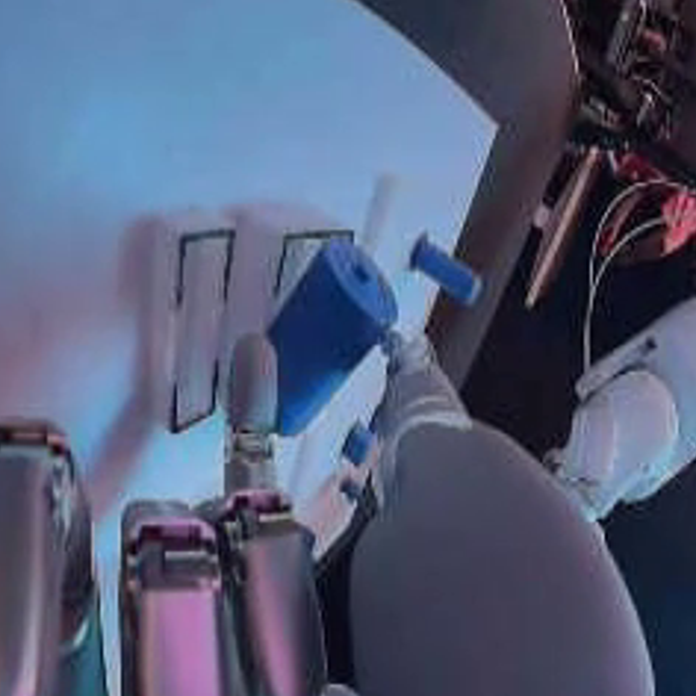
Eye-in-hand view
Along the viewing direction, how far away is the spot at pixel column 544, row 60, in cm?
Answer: 34.2 centimetres.
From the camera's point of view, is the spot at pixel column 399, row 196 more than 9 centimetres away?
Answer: Yes.
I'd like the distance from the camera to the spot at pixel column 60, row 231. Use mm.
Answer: 79 millimetres.
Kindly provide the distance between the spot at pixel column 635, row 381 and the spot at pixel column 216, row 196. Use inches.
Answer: 14.3 inches.
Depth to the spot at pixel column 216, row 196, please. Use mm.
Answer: 117 millimetres.
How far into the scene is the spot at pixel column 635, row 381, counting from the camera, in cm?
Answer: 31.4 centimetres.
